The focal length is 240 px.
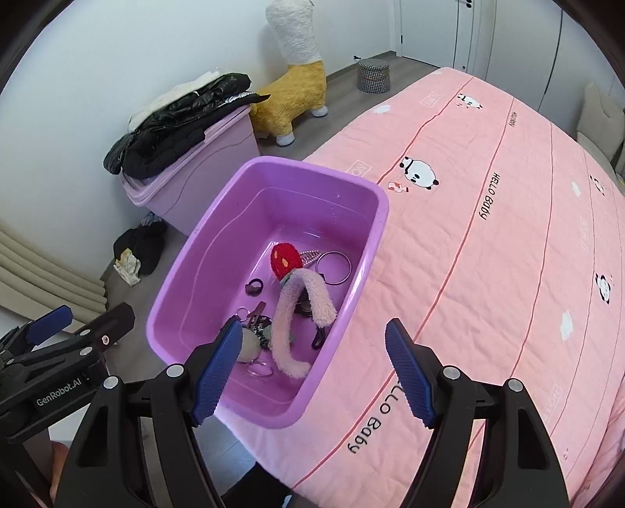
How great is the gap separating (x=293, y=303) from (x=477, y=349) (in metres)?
0.373

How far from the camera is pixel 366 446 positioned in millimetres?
343

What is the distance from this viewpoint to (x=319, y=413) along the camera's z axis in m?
0.379

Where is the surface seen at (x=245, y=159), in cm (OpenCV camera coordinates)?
(-35.1, -55.2, 110.9)

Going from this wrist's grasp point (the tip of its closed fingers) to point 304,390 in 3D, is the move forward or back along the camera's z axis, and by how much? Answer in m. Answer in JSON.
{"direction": "forward", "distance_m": 0.108}

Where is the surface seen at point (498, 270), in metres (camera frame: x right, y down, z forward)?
(0.414, 0.007, 0.425)

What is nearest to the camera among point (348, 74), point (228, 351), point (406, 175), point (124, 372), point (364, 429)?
point (228, 351)

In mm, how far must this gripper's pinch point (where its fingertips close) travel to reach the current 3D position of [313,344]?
321

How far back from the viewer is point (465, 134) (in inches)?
22.92

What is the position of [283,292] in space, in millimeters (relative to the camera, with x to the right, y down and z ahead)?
(-48, 39, 376)

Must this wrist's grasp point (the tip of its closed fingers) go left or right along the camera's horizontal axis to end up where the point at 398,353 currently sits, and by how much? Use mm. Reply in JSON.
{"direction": "right", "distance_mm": 37}

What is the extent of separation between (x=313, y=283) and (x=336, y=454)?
331 mm

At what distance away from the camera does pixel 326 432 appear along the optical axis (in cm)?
36.2

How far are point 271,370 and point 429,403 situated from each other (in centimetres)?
40.4

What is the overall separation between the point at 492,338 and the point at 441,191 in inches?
14.42

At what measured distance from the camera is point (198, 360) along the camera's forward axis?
0.083 meters

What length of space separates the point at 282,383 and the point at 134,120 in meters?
1.223

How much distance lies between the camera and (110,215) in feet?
3.473

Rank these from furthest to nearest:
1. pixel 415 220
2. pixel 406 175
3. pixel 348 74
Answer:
1. pixel 348 74
2. pixel 406 175
3. pixel 415 220

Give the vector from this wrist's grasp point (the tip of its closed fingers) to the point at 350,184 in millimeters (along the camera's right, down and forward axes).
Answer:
(53, -160, 213)

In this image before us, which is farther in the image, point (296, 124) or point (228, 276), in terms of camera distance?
point (296, 124)

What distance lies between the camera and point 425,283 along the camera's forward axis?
1.454 ft

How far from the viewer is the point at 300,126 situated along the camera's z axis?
1442 millimetres

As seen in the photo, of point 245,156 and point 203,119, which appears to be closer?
point 203,119

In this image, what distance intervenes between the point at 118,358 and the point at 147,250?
0.676m

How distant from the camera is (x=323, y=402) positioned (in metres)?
0.387

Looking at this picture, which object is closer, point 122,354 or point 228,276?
point 228,276
